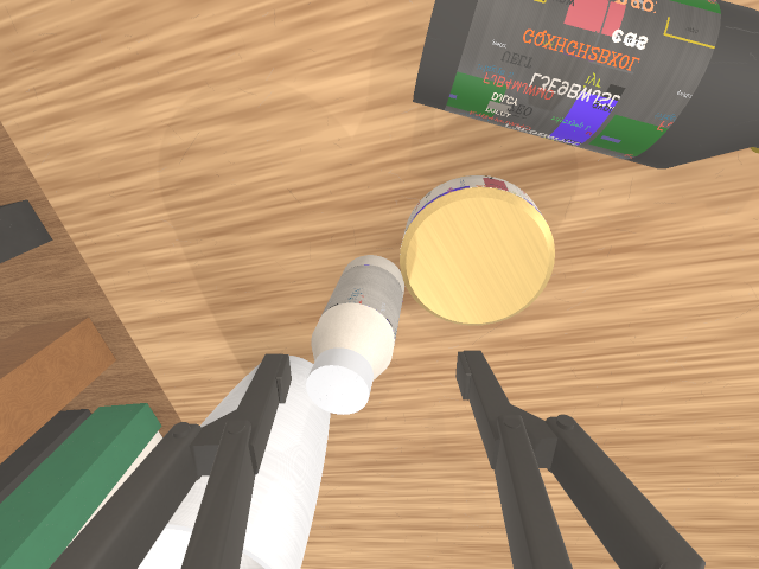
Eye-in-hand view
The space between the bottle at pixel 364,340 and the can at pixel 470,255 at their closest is 0.8 centimeters.
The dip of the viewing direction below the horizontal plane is 61 deg.
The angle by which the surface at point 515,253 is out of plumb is 90 deg.
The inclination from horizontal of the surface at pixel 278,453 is 86 deg.
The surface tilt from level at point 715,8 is 56 deg.
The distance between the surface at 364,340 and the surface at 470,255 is 7.6 centimeters.
